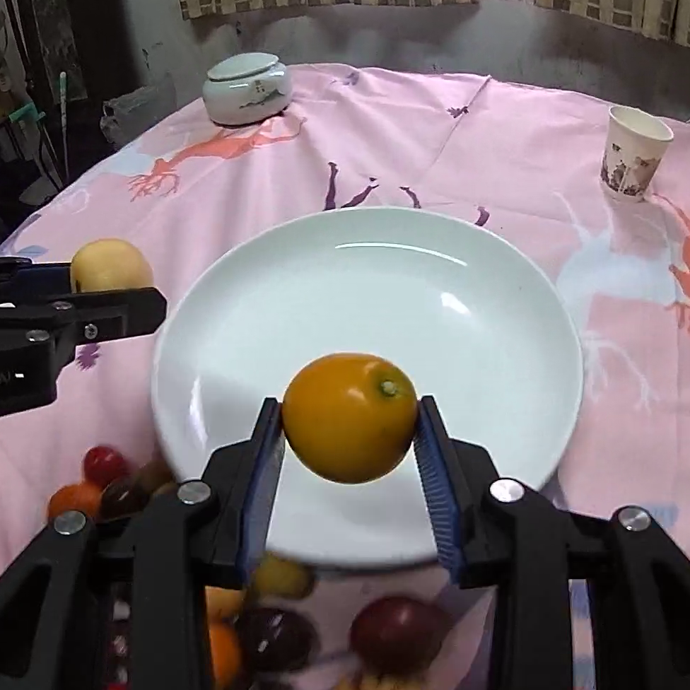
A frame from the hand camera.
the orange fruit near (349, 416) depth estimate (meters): 0.105
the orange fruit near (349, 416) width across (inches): 1.4
